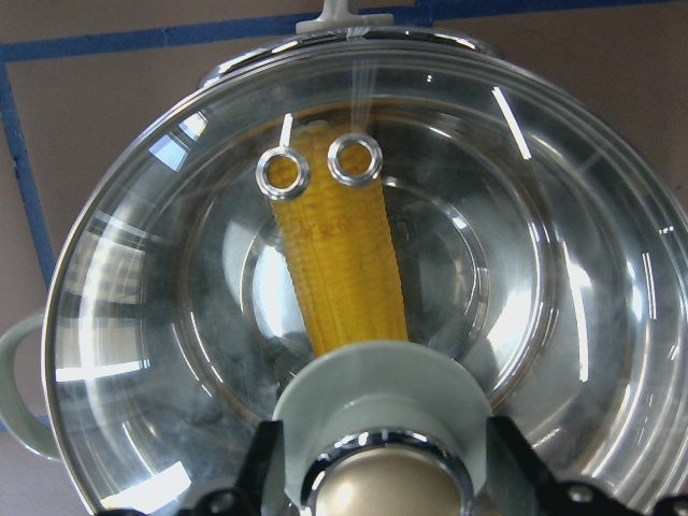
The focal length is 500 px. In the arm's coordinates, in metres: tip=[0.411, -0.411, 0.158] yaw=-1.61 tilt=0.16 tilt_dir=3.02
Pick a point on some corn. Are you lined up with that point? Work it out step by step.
Corn: pixel (333, 228)
Where the gripper would land: (384, 441)
Error right in the image ≈ -0.018 m
Error up in the image ≈ 0.057 m
Image right, in the arm's axes = (cos(yaw), sin(yaw)) = (cos(-1.61), sin(-1.61)) = (-0.039, -0.999)
Image up, in the arm's axes = (-sin(yaw), cos(yaw)) = (0.999, -0.039)
Move = error right * image right + error up * image up = -0.018 * (-0.039, -0.999) + 0.057 * (0.999, -0.039) = (0.058, 0.016) m
Target = tip + move = (0.411, -0.411) + (0.058, 0.016) = (0.469, -0.395) m
Length of the move = sqrt(0.058^2 + 0.016^2) = 0.060 m
Lined up (within 0.02 m)? 0.060 >= 0.02, so no
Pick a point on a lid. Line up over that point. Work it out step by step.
Lid: pixel (539, 241)
Where the gripper would land: (384, 441)
Error right in the image ≈ 0.077 m
Error up in the image ≈ 0.046 m
Image right, in the arm's axes = (cos(yaw), sin(yaw)) = (cos(-1.61), sin(-1.61)) = (-0.039, -0.999)
Image up, in the arm's axes = (-sin(yaw), cos(yaw)) = (0.999, -0.039)
Move = error right * image right + error up * image up = 0.077 * (-0.039, -0.999) + 0.046 * (0.999, -0.039) = (0.043, -0.079) m
Target = tip + move = (0.411, -0.411) + (0.043, -0.079) = (0.454, -0.490) m
Length of the move = sqrt(0.043^2 + (-0.079)^2) = 0.090 m
Already lined up (within 0.02 m)? 0.090 >= 0.02, so no
